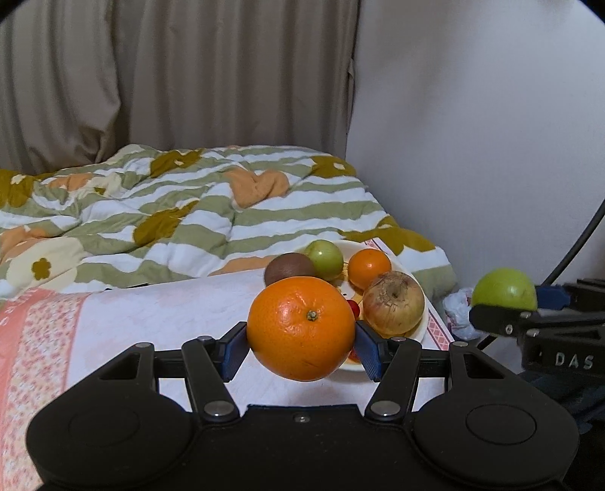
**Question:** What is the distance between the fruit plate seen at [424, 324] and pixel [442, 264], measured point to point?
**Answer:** 341 millimeters

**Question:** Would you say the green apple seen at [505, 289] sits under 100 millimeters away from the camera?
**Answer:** No

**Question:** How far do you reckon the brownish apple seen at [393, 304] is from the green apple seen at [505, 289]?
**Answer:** 141 millimeters

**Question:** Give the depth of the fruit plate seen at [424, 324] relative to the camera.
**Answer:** 300 millimeters

